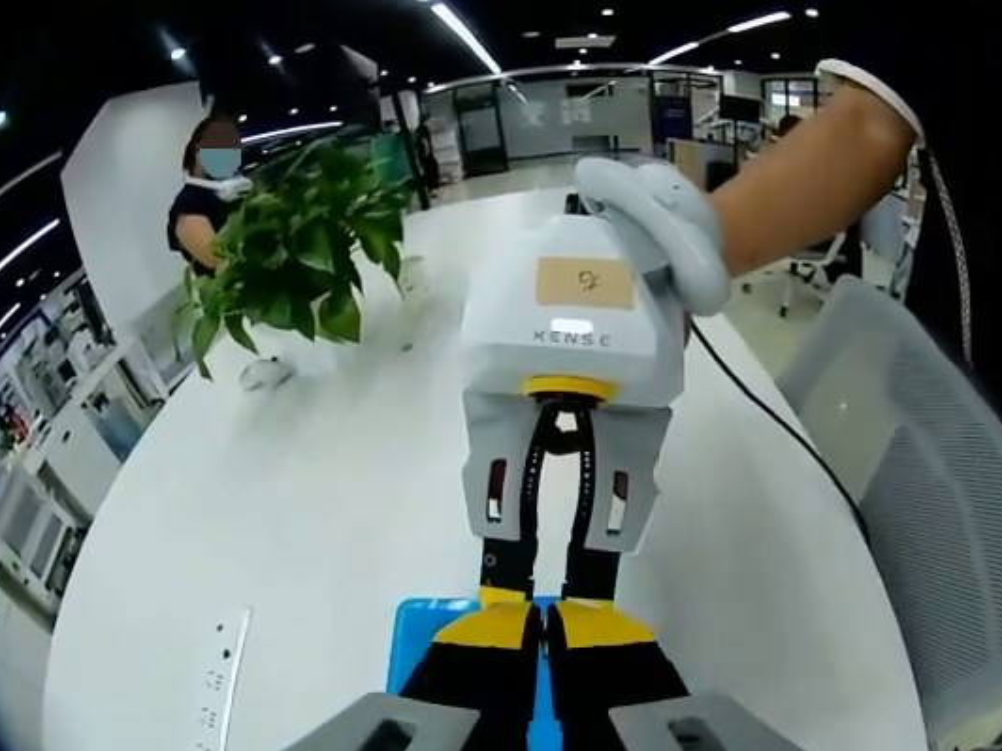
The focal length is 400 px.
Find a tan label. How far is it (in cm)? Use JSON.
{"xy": [567, 281], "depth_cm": 9.9}
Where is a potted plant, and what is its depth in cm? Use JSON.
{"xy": [296, 234], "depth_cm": 36.7}
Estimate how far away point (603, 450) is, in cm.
16.0
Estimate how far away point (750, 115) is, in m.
3.176
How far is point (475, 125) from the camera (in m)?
5.032
